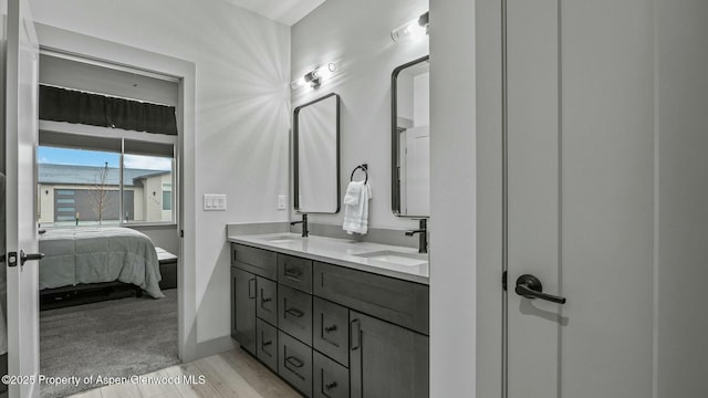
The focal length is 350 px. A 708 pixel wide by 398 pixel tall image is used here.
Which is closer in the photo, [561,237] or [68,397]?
[561,237]

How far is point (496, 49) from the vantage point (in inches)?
39.6

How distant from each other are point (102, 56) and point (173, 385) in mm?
2040

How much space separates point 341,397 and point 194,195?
1.65 m

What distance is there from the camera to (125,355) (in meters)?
2.48

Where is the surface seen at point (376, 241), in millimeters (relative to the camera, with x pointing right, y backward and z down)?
(145, -2240, 271)

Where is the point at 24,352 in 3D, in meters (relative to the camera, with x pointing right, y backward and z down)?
(-1.38, -1.48, 0.64)

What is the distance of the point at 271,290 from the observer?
2.15 metres

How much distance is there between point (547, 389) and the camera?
36.1 inches

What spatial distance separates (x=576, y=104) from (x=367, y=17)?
1800mm

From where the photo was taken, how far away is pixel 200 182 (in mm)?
2496

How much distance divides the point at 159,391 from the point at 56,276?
7.77 ft

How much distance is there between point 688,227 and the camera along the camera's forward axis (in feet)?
2.35

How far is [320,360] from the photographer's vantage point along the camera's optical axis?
68.9 inches

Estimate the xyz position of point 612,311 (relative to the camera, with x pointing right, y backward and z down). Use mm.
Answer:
(598, -813, 260)

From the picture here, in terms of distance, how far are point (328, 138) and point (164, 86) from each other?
3.50 m

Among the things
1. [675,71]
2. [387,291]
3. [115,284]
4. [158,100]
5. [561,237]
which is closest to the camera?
[675,71]

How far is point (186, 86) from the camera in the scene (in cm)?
244

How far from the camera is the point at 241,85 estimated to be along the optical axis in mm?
2713

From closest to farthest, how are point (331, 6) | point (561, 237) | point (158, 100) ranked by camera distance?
point (561, 237) < point (331, 6) < point (158, 100)

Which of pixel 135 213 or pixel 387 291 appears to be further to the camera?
pixel 135 213

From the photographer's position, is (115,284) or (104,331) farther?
(115,284)

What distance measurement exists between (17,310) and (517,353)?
5.77 ft
